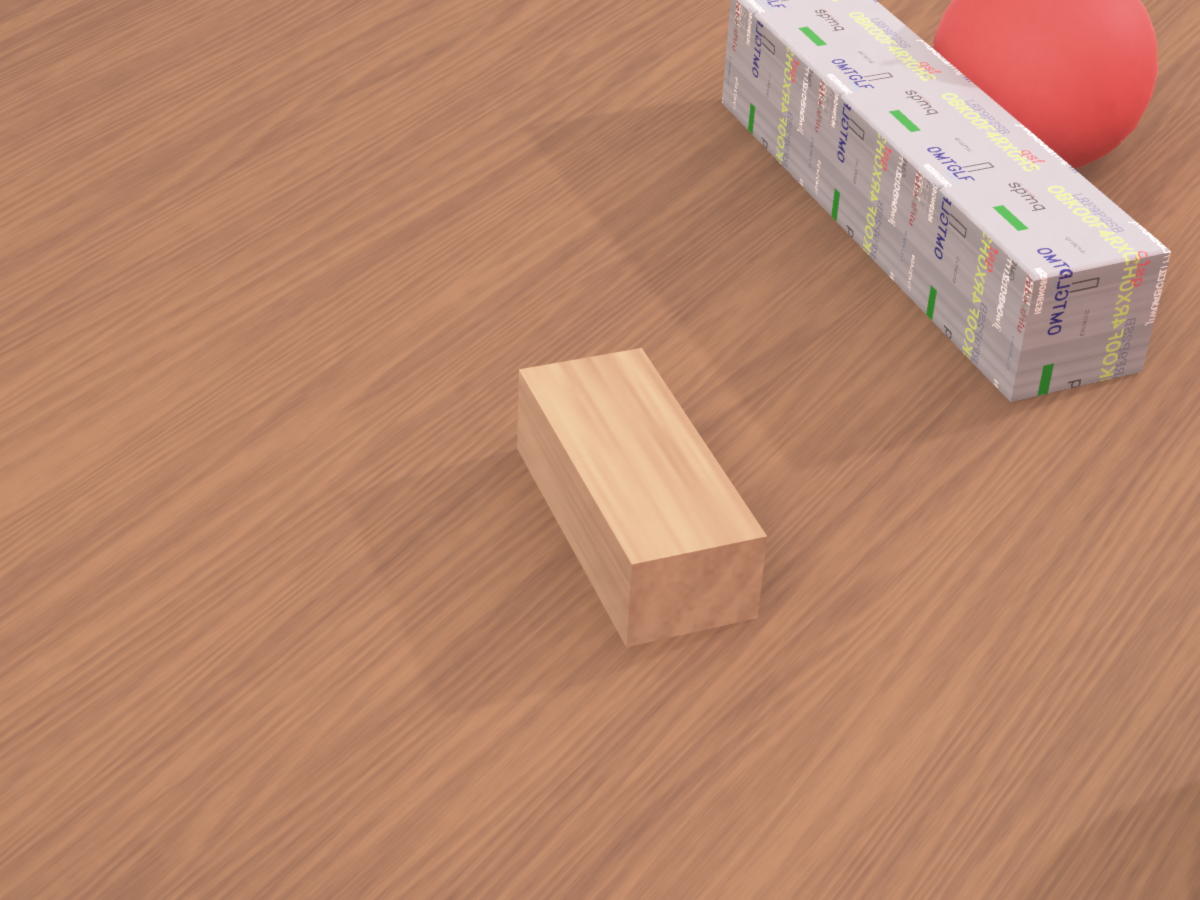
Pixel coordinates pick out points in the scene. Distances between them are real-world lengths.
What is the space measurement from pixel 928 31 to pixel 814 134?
0.430ft

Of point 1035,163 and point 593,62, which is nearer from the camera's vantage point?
point 1035,163

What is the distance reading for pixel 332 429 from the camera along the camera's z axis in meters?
0.548

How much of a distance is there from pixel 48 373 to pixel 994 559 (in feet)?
0.828

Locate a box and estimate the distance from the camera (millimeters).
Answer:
(947,193), 578 millimeters

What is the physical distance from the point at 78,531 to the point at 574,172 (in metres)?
0.218

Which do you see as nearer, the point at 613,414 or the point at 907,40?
the point at 613,414

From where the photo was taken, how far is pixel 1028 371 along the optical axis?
56.5cm

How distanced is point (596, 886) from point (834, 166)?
279 mm

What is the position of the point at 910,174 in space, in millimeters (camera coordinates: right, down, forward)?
(87, -78, 594)

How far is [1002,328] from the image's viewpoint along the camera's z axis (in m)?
0.565

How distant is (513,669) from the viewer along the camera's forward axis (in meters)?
0.478

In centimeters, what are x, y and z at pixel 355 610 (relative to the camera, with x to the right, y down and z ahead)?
(-5.7, 3.7, 49.2)

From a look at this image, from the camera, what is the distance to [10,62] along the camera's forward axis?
70.2 centimetres

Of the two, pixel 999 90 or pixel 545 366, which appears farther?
pixel 999 90

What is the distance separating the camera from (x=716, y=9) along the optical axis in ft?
2.486

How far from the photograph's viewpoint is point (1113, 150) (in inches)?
27.01

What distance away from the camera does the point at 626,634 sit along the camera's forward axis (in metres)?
0.484
